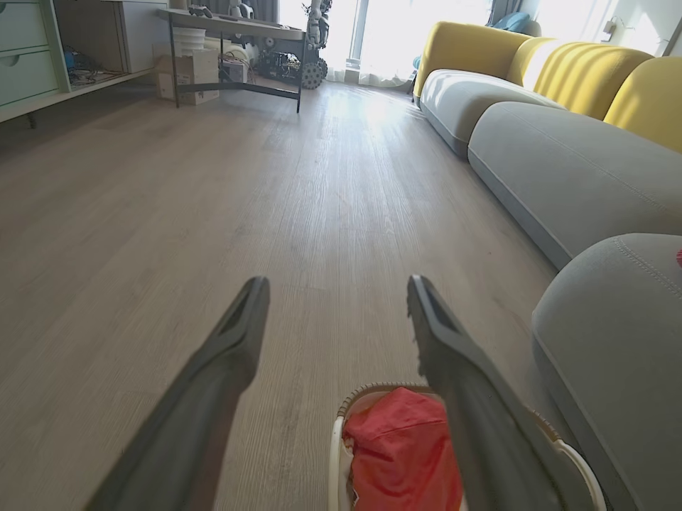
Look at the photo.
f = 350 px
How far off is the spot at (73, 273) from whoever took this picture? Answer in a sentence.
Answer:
From the lens, the spot at (73, 273) is about 31.4 inches away.
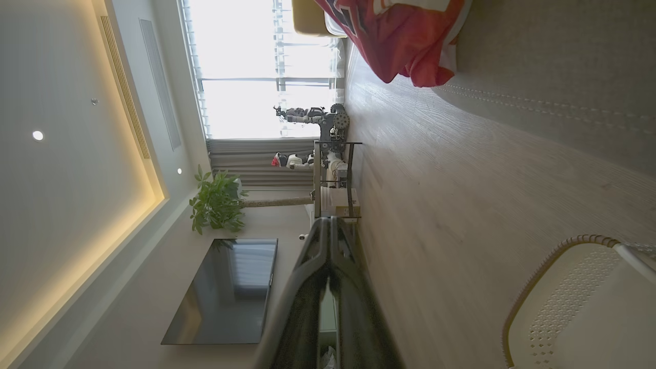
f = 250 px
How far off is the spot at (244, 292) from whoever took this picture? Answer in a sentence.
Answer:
From the lens, the spot at (244, 292) is about 97.8 inches away.
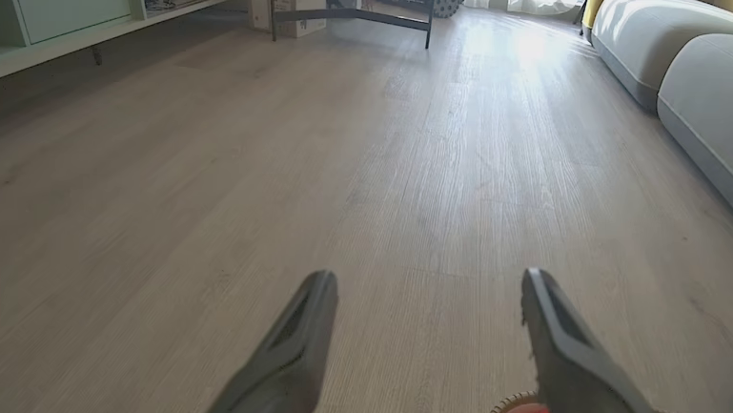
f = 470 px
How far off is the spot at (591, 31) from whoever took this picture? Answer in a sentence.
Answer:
From the lens, the spot at (591, 31) is about 108.1 inches away.
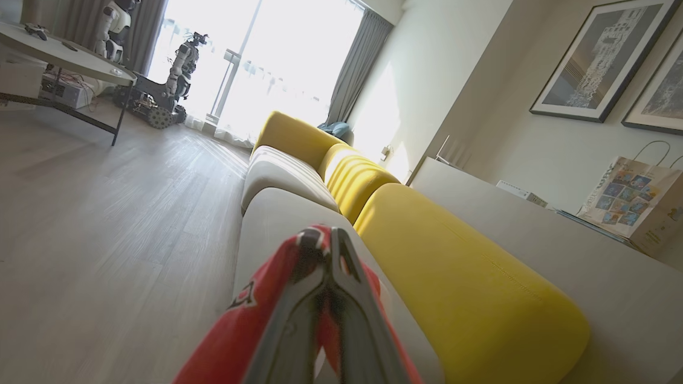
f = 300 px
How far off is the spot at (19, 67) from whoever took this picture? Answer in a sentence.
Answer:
From the lens, the spot at (19, 67) is about 64.6 inches away.
